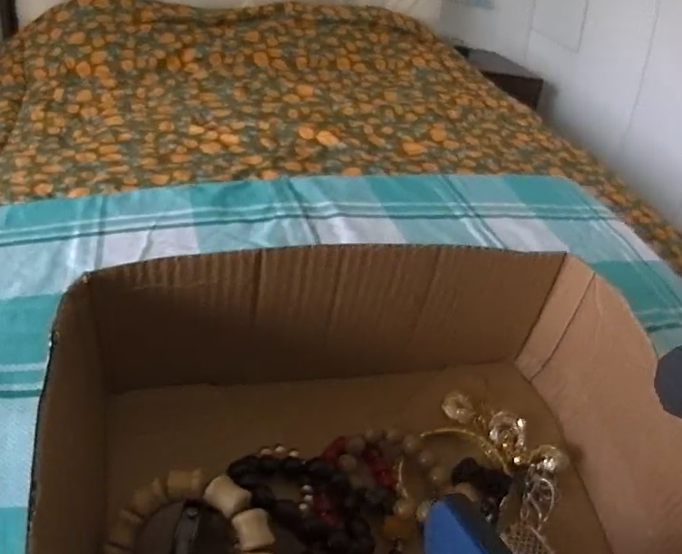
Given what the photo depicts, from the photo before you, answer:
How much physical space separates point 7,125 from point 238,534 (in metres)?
1.462

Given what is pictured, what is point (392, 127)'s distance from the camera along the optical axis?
57.74 inches

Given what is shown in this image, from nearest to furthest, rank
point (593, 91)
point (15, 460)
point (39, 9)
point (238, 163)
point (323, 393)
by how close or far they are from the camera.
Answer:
point (15, 460)
point (323, 393)
point (238, 163)
point (39, 9)
point (593, 91)

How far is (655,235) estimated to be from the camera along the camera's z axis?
4.035ft

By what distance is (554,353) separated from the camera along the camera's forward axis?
346mm

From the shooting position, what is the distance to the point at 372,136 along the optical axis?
1.402m

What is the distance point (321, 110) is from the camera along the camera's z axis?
4.920 feet

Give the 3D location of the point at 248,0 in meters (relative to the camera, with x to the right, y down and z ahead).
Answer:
(-0.281, -1.018, 1.867)

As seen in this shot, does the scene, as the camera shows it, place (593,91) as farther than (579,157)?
Yes

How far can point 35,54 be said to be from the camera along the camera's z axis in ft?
4.926

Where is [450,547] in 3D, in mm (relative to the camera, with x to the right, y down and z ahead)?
(24, 51, 100)

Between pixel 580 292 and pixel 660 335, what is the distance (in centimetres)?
18.6

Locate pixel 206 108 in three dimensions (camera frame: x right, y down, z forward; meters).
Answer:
(-0.340, -0.456, 1.426)

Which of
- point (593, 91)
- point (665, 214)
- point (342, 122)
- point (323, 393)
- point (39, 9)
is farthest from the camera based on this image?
point (593, 91)

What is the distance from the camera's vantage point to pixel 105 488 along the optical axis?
0.247 meters

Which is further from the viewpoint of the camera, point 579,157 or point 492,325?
point 579,157

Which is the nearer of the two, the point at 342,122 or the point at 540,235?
the point at 540,235

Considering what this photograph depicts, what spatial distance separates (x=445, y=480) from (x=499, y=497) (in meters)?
0.032

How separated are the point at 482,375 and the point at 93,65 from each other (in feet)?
5.230

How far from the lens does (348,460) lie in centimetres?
28.3

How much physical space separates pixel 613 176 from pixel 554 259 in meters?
1.346

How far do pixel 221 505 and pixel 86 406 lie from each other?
0.090 m

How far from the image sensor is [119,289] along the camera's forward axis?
253 millimetres
